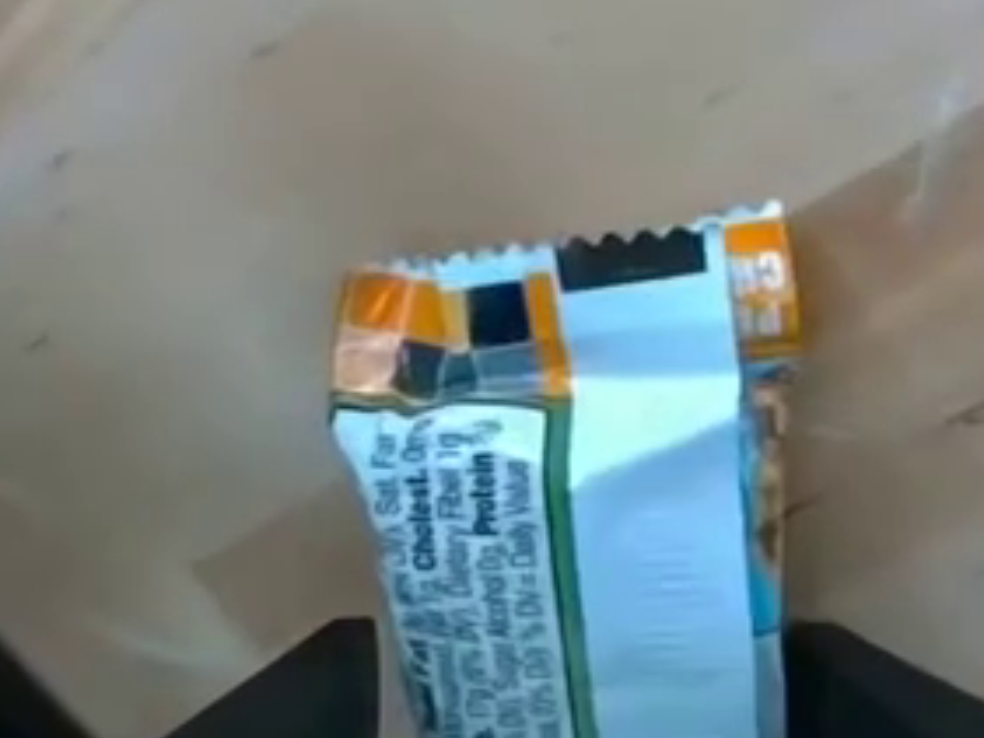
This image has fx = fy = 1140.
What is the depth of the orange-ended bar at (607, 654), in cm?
9.6
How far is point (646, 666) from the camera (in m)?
0.094
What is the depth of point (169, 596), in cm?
12.2
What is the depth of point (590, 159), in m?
0.088
